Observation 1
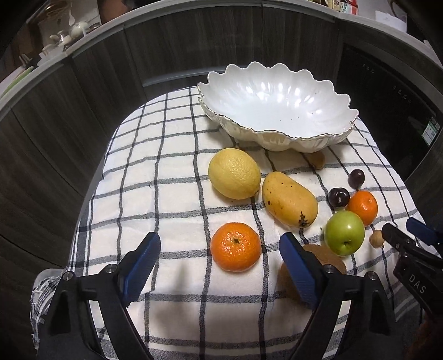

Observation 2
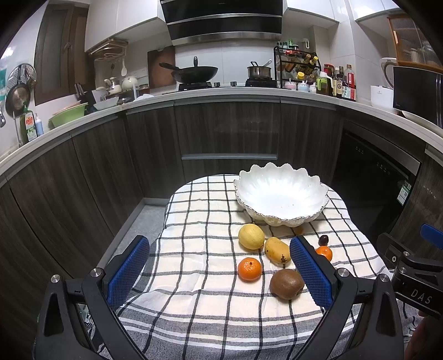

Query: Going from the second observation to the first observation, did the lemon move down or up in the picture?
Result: up
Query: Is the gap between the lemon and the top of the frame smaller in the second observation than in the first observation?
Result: no
